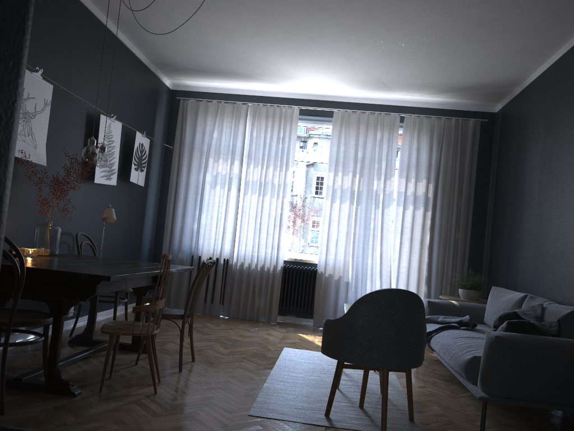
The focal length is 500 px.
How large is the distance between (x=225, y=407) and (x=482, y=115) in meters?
5.09

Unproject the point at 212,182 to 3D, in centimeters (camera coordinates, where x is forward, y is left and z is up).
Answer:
(646, 97, 53)

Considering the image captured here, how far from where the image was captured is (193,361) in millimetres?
3933

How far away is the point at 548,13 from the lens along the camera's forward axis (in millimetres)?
3886

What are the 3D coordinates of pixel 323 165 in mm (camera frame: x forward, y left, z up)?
(6733, -490, 787)

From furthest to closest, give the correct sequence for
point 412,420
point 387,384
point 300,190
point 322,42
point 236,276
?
point 300,190, point 236,276, point 322,42, point 412,420, point 387,384

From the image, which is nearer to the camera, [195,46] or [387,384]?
[387,384]

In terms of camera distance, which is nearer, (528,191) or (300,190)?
(528,191)

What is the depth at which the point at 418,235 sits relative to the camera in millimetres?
6177

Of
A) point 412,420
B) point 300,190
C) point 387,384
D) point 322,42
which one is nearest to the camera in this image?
point 387,384

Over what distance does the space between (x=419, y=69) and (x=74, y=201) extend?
374cm

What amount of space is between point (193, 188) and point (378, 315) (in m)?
4.23

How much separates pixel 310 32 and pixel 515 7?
1.76 metres

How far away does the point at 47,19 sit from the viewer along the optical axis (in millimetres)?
3956

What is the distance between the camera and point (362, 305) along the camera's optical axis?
280 centimetres

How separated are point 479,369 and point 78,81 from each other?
4.03 meters

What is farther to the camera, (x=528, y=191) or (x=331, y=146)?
(x=331, y=146)

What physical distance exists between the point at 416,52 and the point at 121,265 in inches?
134

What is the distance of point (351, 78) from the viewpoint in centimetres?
580

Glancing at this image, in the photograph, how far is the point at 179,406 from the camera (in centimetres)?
287

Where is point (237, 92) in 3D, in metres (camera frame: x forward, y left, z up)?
(6.67, 0.67, 1.76)

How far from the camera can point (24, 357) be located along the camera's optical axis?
357 centimetres

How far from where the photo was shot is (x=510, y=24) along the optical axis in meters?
4.14
